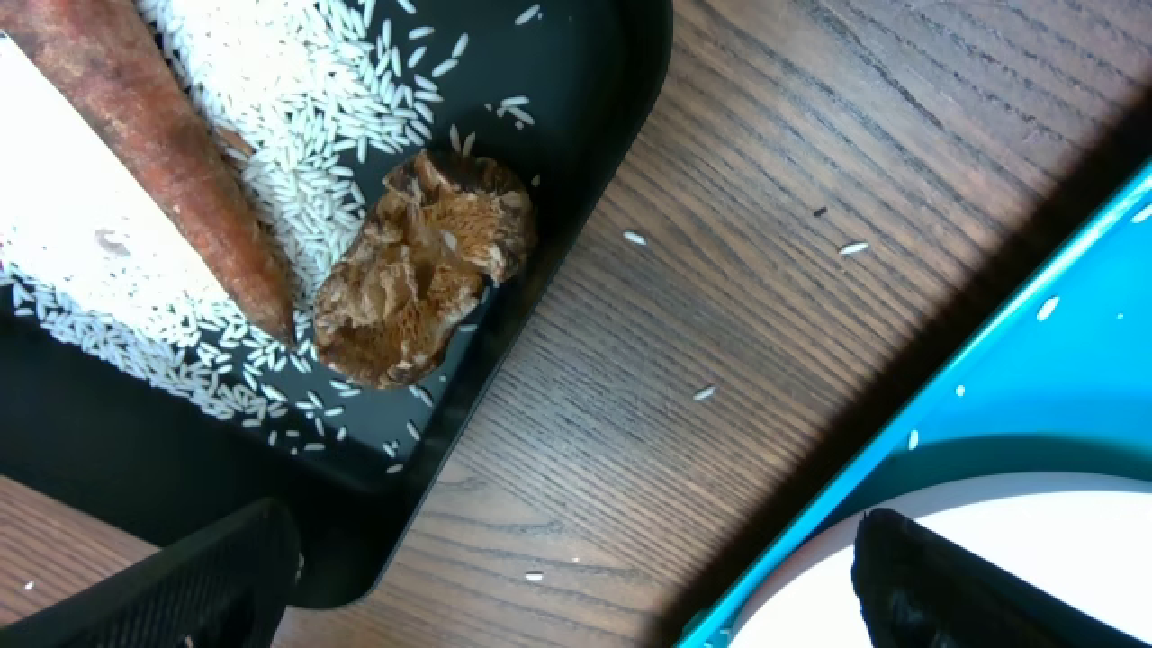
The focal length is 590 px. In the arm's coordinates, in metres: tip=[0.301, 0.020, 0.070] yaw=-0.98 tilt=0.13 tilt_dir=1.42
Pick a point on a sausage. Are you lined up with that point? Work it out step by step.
Sausage: pixel (85, 42)
Spot straight below the gripper: (600, 345)
Gap right in the image: about -0.113 m
Gap up in the image: about 0.078 m
Image right, in the arm's axes = (cos(yaw), sin(yaw)) = (cos(-0.98), sin(-0.98)) = (0.557, -0.830)
Image up, in the arm's axes = (-sin(yaw), cos(yaw)) = (0.830, 0.557)
Move = gap right * image right + gap up * image up = -0.113 * (0.557, -0.830) + 0.078 * (0.830, 0.557) = (0.002, 0.137) m
Target = tip + move = (0.301, 0.020) + (0.002, 0.137) = (0.303, 0.157) m
Length of the move = sqrt(0.002^2 + 0.137^2) = 0.137 m
Lined up (within 0.02 m)? 0.137 >= 0.02, so no
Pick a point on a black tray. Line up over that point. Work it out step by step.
Black tray: pixel (114, 447)
Spot straight below the gripper: (600, 345)
Gap right in the image: about -0.143 m
Gap up in the image: about -0.030 m
Image right, in the arm's axes = (cos(yaw), sin(yaw)) = (cos(-0.98), sin(-0.98)) = (0.557, -0.830)
Image up, in the arm's axes = (-sin(yaw), cos(yaw)) = (0.830, 0.557)
Move = gap right * image right + gap up * image up = -0.143 * (0.557, -0.830) + (-0.030) * (0.830, 0.557) = (-0.105, 0.102) m
Target = tip + move = (0.301, 0.020) + (-0.105, 0.102) = (0.196, 0.122) m
Length of the move = sqrt((-0.105)^2 + 0.102^2) = 0.146 m
Lined up before moving (within 0.02 m)? 0.146 >= 0.02, so no
